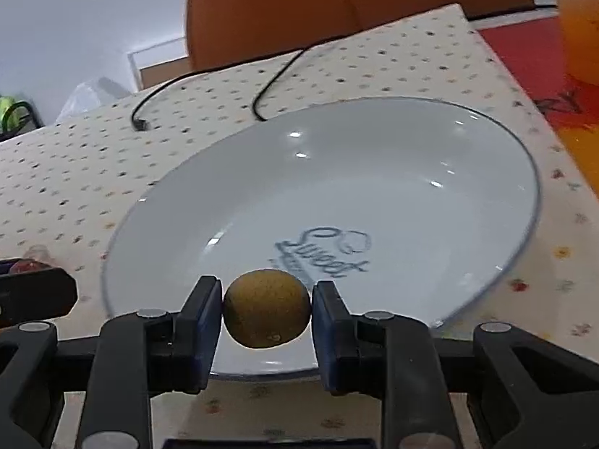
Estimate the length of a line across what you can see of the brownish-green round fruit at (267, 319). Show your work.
Physical span ~ 1.9 cm
Endpoints: (262, 270), (271, 347)
Span in pixels = sqrt((271 - 262)**2 + (347 - 270)**2) = 78 px
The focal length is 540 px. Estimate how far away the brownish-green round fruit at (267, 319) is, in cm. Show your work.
Depth = focal length * physical span / span in pixels = 540 * 1.9 / 78 = 13.2 cm
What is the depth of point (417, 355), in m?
0.08
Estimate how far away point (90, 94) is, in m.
1.77
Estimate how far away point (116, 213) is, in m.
0.37
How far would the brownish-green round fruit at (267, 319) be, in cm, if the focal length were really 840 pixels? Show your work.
Depth = focal length * physical span / span in pixels = 840 * 1.9 / 78 = 20.5 cm
